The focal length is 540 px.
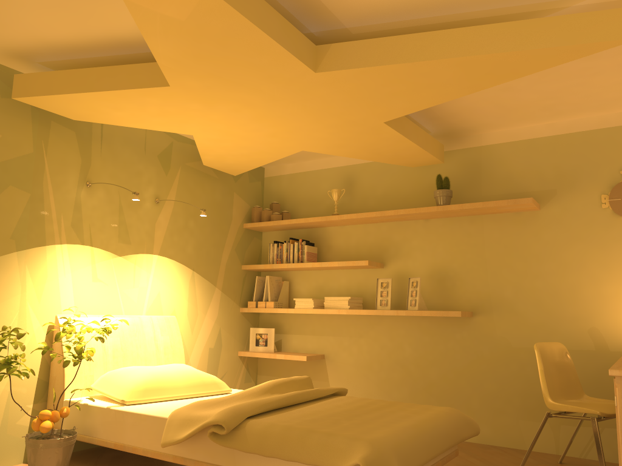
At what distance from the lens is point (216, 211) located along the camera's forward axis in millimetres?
4852

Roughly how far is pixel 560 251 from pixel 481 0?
212 cm

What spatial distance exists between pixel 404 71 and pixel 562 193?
193 centimetres

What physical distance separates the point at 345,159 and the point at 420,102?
1922 millimetres

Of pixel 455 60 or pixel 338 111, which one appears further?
pixel 338 111

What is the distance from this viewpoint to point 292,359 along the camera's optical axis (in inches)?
183

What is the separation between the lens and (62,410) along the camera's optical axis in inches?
116

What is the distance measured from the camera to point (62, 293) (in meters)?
3.54

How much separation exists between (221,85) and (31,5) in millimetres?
984

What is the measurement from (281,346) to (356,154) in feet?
6.66

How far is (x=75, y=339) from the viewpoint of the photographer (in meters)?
3.12

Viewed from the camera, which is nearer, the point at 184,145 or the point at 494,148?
the point at 494,148

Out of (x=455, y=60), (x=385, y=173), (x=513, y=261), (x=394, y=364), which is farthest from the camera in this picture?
(x=385, y=173)

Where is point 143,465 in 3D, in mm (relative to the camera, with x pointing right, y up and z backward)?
(-1021, -1413, -3276)

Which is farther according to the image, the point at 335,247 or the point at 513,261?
the point at 335,247

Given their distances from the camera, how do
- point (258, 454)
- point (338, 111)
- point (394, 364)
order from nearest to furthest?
point (258, 454) → point (338, 111) → point (394, 364)

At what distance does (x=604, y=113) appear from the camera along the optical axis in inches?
152

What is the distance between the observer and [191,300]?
4.52 meters

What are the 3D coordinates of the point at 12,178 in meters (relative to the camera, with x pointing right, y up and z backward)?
(-1.83, 0.34, -3.31)

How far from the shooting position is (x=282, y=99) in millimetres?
3104

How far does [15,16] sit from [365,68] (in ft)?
5.92

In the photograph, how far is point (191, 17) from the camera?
2.27 m

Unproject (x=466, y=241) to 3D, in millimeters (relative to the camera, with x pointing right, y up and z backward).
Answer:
(1237, -70, -4294)
